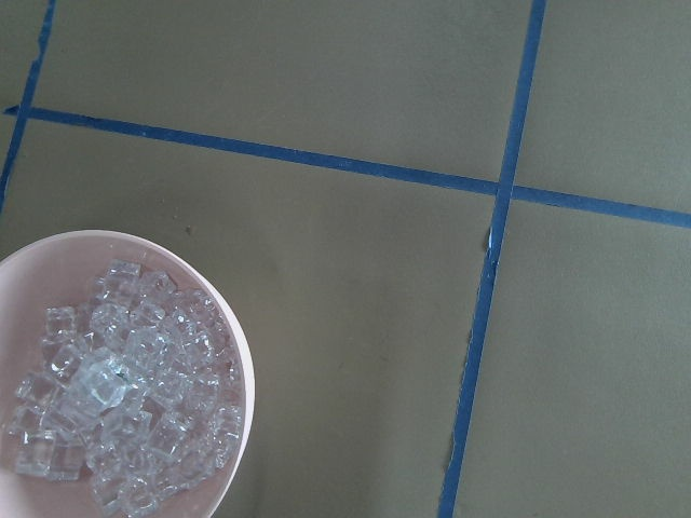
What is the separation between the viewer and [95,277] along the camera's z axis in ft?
1.16

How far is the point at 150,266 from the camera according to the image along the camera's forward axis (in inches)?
13.71

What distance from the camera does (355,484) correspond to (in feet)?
1.19

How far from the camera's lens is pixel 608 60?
373 mm

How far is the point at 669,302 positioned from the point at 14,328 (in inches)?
18.09

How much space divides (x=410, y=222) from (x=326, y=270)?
7.3 centimetres

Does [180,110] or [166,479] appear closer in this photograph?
[166,479]

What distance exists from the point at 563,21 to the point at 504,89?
0.07 m

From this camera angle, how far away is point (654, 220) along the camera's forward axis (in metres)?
0.36

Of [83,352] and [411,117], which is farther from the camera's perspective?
[411,117]

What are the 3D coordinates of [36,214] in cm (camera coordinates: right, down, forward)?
(-25.9, -3.6, 41.5)

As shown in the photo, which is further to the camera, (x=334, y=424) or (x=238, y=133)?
(x=238, y=133)

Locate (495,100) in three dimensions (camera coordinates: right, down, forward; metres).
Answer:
(0.113, -0.119, 0.380)

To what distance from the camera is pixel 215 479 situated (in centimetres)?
32.5

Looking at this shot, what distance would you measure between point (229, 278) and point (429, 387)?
173mm

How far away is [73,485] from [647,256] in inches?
17.17

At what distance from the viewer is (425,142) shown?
1.255ft

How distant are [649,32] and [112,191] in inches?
17.12

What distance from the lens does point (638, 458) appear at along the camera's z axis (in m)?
0.34

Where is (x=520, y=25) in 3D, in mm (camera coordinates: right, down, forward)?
(134, -179, 383)

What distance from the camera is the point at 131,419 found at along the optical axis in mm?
342
